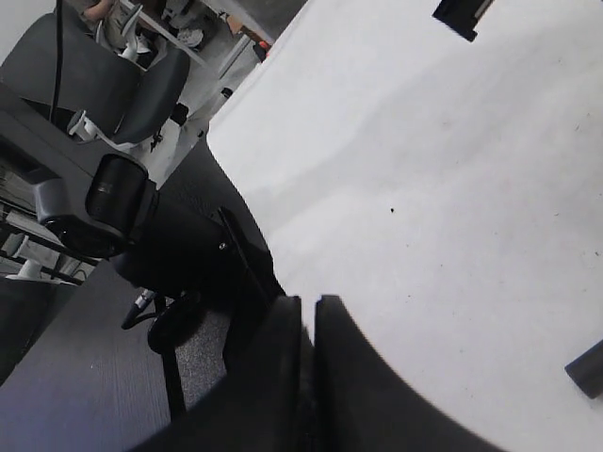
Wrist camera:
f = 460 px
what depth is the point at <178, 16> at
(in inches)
approx. 144.1 in

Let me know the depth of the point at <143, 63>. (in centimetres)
approx. 292.5 cm

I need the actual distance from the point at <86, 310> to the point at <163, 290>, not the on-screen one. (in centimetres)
approx. 28.4 cm

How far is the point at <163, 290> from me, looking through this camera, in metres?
approx. 0.499 m

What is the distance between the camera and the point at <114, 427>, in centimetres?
approx. 50.3 cm

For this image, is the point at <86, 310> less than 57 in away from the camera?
yes

